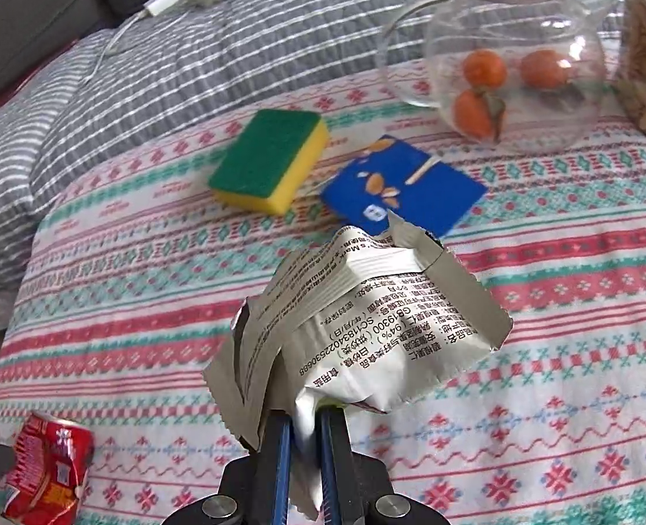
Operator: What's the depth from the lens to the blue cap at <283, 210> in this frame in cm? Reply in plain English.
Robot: I can't tell, because I don't see any blue cap.
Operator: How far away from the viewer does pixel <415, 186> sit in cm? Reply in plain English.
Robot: 24.8 centimeters or so.
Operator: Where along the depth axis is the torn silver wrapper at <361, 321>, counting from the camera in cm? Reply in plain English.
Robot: About 11.0 centimeters from the camera.
